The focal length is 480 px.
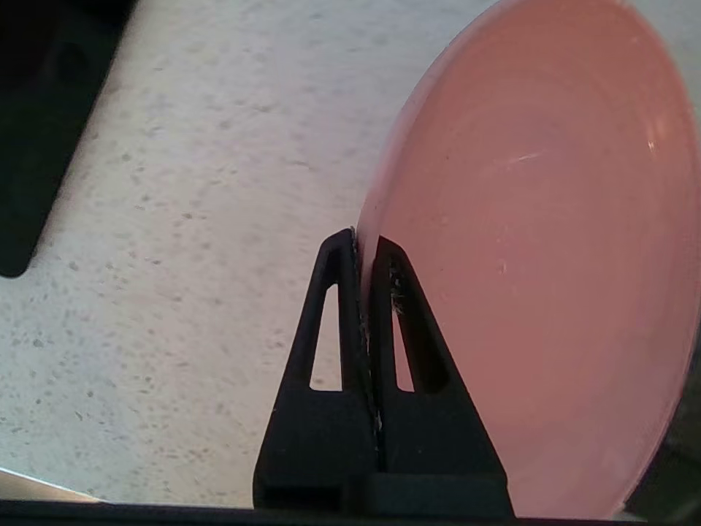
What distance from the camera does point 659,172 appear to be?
0.207 metres

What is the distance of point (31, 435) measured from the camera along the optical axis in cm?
22.8

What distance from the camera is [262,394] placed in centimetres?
25.1

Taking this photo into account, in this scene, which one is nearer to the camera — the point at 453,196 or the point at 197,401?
the point at 453,196

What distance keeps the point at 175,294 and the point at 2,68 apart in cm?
12.0

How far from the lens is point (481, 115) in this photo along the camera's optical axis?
0.522ft

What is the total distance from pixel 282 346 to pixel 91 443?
0.112 m

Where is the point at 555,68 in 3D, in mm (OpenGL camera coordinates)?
(70, 67, -171)

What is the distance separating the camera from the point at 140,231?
21.5 centimetres

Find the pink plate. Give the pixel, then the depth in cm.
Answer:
(543, 218), 18.7 cm

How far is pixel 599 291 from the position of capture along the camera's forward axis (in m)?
0.208

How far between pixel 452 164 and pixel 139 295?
157mm

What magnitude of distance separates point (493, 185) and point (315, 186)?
8.9cm

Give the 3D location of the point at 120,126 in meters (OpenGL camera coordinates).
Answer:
(-0.101, 0.060, -0.202)

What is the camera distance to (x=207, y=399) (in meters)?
0.244

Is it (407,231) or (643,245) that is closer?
(407,231)

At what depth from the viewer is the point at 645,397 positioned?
0.209 metres
